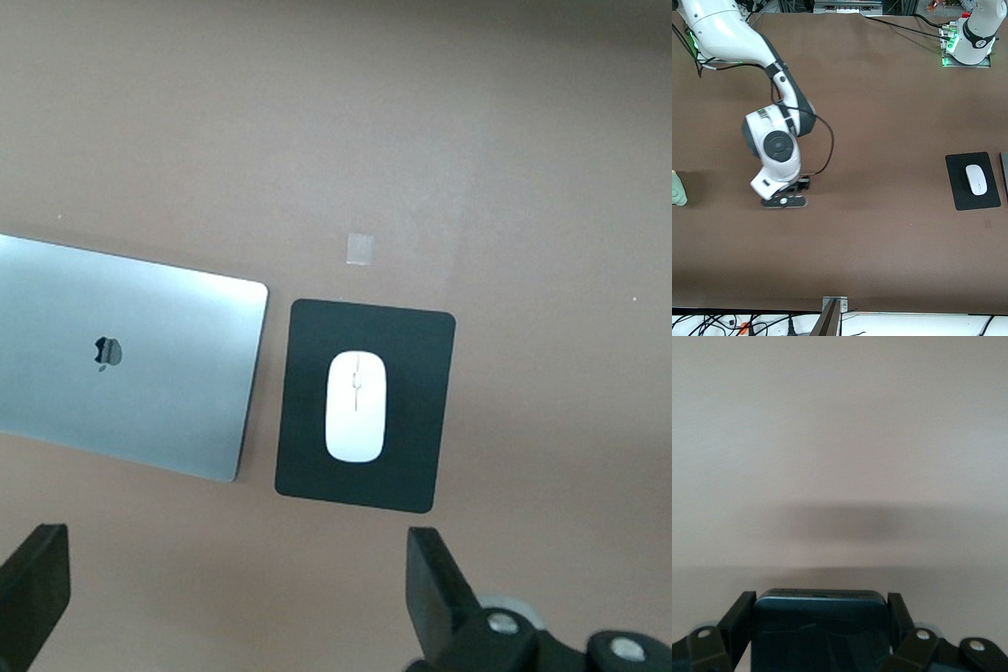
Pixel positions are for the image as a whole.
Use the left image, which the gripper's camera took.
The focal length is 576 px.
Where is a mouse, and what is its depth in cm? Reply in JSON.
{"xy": [356, 408], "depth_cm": 57.2}
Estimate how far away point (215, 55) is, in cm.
56.8
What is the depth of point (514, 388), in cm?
56.4
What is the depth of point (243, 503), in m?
0.609
